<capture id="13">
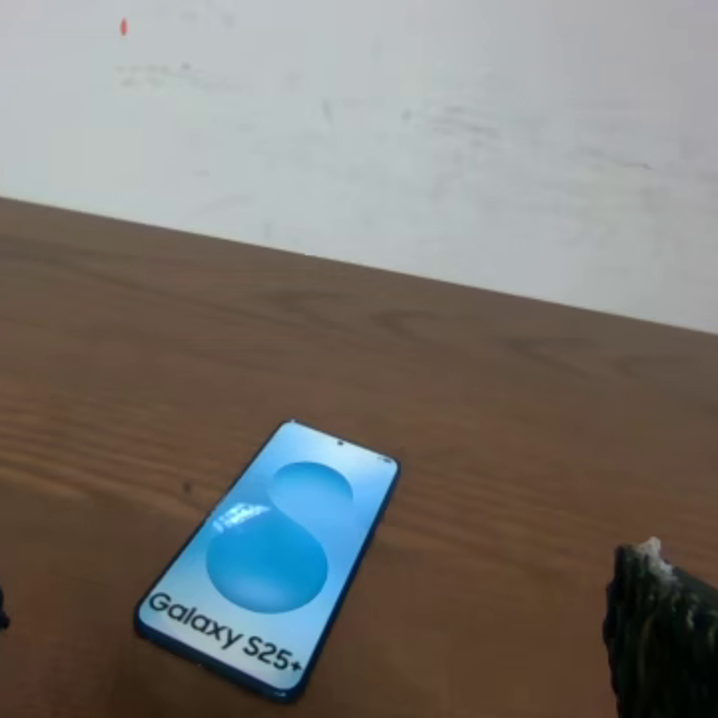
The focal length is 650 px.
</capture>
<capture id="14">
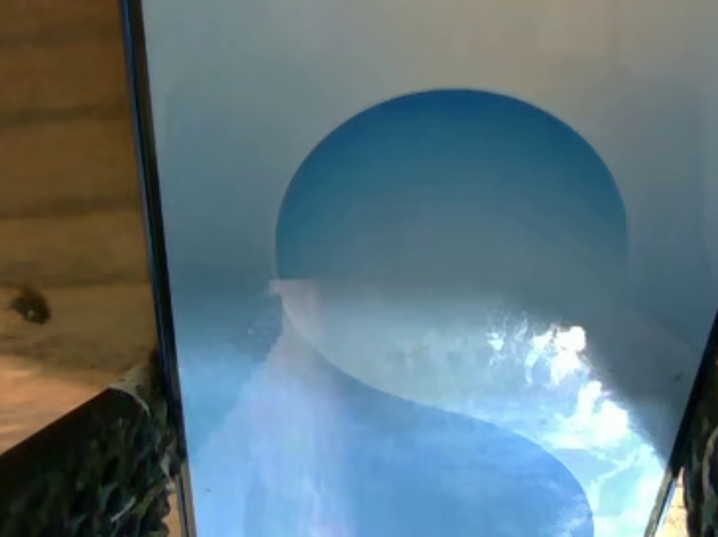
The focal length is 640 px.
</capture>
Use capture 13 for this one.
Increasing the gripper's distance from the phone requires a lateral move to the right.
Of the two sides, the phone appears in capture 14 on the right.
